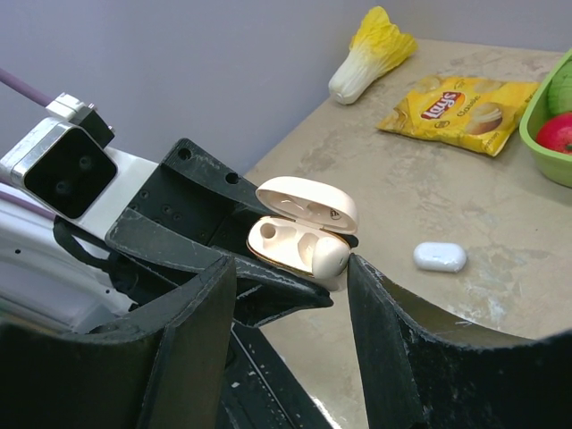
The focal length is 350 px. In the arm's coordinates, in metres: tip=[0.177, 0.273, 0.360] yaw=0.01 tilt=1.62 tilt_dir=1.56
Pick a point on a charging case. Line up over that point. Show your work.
Charging case: at (315, 212)
Spot straight below the gripper: (300, 274)
Gap right in the image ≈ 0.012 m
Gap up in the image ≈ 0.025 m
Image right, in the arm's axes = (cos(yaw), sin(yaw)) = (cos(0.01), sin(0.01)) = (1.000, 0.010)
Image up, in the arm's axes = (-sin(yaw), cos(yaw)) = (-0.010, 1.000)
Move = gap right * image right + gap up * image up = 0.012 * (1.000, 0.010) + 0.025 * (-0.010, 1.000) = (0.012, 0.025) m
New position = tip + move = (0.177, 0.273) + (0.012, 0.025) = (0.189, 0.298) m
Distance to move = sqrt(0.012^2 + 0.025^2) = 0.028 m
Lined up to begin with (within 0.02 m)? 0.028 >= 0.02, so no
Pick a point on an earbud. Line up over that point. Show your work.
Earbud: at (331, 256)
Spot straight below the gripper: (300, 274)
Gap right in the image ≈ 0.017 m
Gap up in the image ≈ -0.001 m
Image right, in the arm's axes = (cos(yaw), sin(yaw)) = (cos(0.01), sin(0.01)) = (1.000, 0.010)
Image up, in the arm's axes = (-sin(yaw), cos(yaw)) = (-0.010, 1.000)
Move = gap right * image right + gap up * image up = 0.017 * (1.000, 0.010) + (-0.001) * (-0.010, 1.000) = (0.017, -0.001) m
New position = tip + move = (0.177, 0.273) + (0.017, -0.001) = (0.194, 0.272) m
Distance to move = sqrt(0.017^2 + (-0.001)^2) = 0.017 m
Lined up to begin with (within 0.02 m)? 0.017 < 0.02, so yes
